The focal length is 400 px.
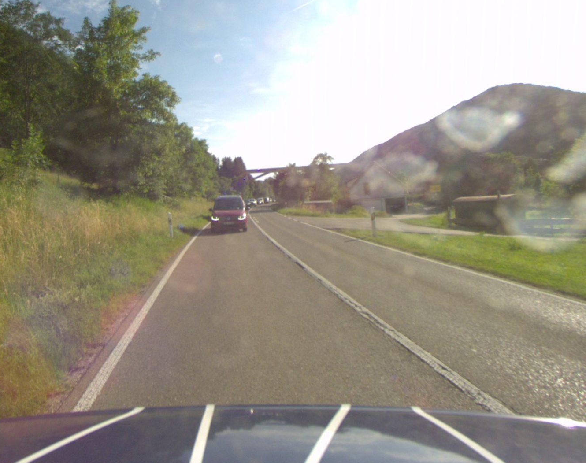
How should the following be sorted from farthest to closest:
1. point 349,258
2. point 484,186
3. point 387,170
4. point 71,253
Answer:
point 387,170 > point 484,186 > point 349,258 > point 71,253

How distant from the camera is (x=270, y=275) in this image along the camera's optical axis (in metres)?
8.93

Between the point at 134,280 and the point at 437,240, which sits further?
the point at 437,240

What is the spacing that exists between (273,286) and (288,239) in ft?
27.9

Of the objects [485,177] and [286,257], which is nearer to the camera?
[286,257]

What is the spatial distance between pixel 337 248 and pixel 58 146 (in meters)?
17.1

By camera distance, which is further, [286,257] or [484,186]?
[484,186]

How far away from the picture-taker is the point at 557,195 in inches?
1897

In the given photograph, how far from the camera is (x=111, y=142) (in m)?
22.7

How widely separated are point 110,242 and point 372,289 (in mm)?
7904

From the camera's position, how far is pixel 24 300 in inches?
234

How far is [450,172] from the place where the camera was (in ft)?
218

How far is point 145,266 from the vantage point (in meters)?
9.21

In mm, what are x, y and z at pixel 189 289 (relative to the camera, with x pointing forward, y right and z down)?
(7452, -2014, 1112)

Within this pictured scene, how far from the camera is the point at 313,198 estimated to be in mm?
57367

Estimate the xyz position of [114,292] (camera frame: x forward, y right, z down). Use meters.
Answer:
(6.45, -3.08, 1.05)

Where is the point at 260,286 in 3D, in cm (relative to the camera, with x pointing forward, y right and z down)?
(779, -71, 105)

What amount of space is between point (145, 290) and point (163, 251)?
4930 mm

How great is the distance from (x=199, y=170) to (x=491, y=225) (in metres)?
38.0

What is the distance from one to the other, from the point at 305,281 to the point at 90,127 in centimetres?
1865

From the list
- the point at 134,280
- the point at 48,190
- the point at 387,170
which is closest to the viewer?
the point at 134,280

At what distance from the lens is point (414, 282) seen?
816 cm

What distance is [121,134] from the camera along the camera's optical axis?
22.0 meters
